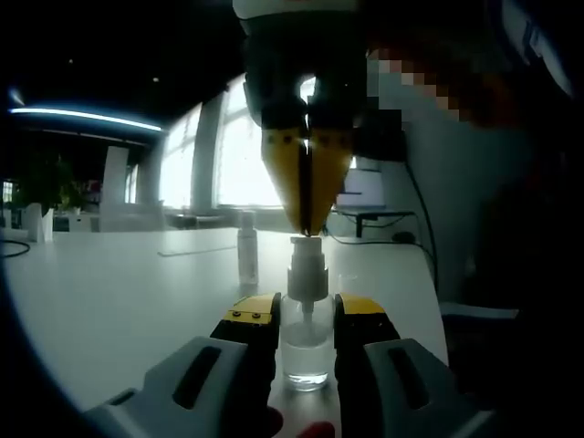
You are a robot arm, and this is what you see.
Is the spot at (348,288) more distant from the camera than 0.1 m?
Yes.
What's the distance from my viewpoint to the spot at (256,255) (m)? Roughly is fine.
0.3
Which is the more faraway one, the spot at (255,184) or the spot at (176,175)?
spot at (176,175)
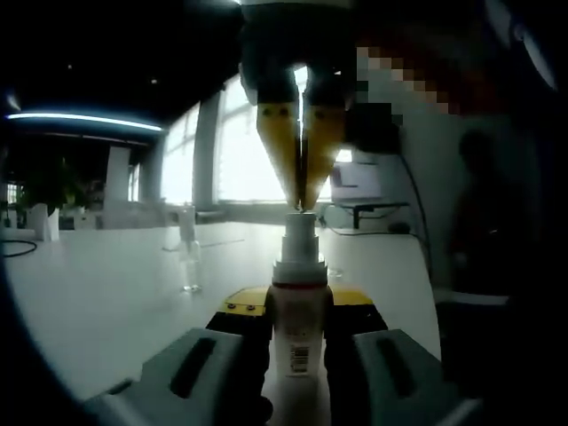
Is the spot at (240,212) more distant from the camera than 3.3 m?
No.
What's the distance from my viewpoint to the spot at (191,154) (m)? Roughly is fine.
2.5
Which is the more faraway one, the spot at (289,238) or the spot at (201,102)?
spot at (201,102)
